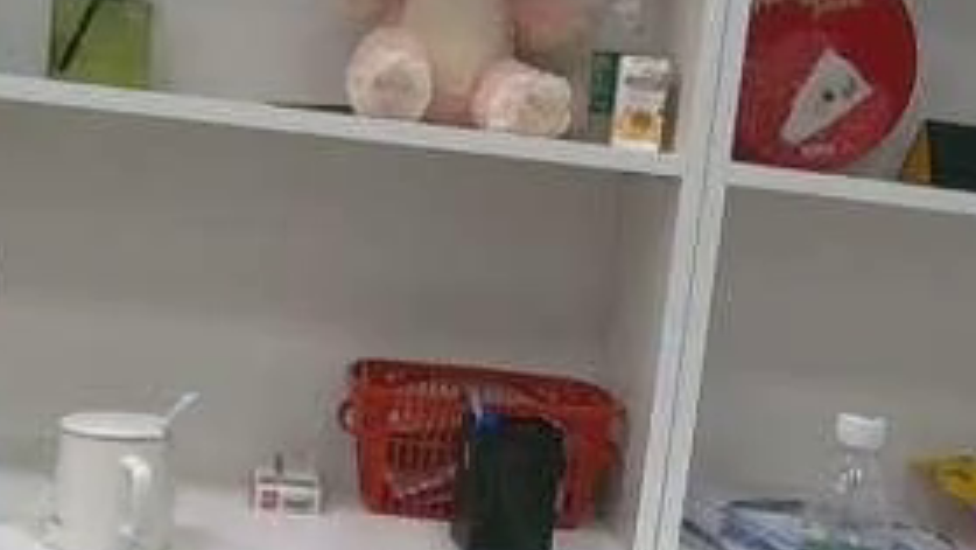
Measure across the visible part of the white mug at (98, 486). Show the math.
Physical size ≈ 8.2 cm
Edge pixels: (57, 486), (173, 486)
Apparent size = 173 - 57 = 116 px
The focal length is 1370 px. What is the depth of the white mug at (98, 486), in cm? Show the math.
Depth = focal length × physical size / apparent size = 1370 × 8.2 / 116 = 96.8 cm
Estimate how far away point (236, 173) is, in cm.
131.8
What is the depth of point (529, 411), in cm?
118.6
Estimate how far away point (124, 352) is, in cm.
132.8
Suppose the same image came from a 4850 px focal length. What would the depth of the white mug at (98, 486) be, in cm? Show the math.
Depth = focal length × physical size / apparent size = 4850 × 8.2 / 116 = 342.8 cm
